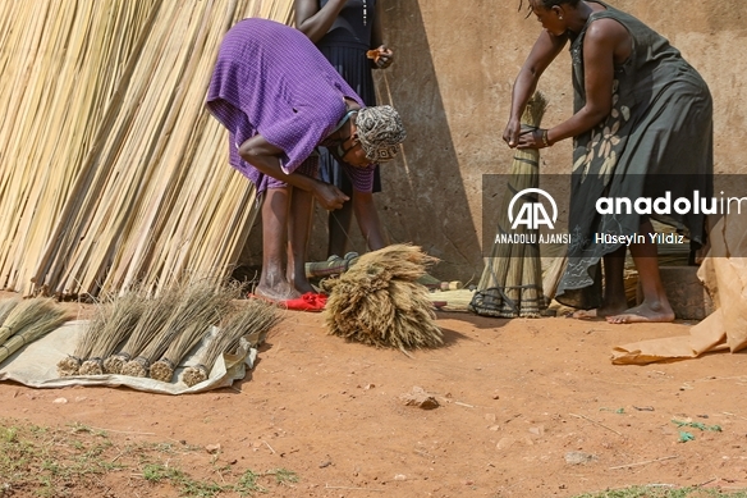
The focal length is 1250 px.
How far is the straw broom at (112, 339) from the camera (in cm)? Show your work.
Edges: (135, 293), (91, 375)
Actual span ≈ 35.0 cm
Apparent span = √((135 - 91)² + (375 - 293)²) = 93 px
Distance from the camera = focal length · actual span / apparent span = 1250 · 35.0 / 93 = 470.4 cm
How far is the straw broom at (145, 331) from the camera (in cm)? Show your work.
Edges: (172, 290), (113, 373)
Actual span ≈ 38.0 cm
Apparent span = √((172 - 113)² + (373 - 290)²) = 102 px
Distance from the camera = focal length · actual span / apparent span = 1250 · 38.0 / 102 = 465.7 cm
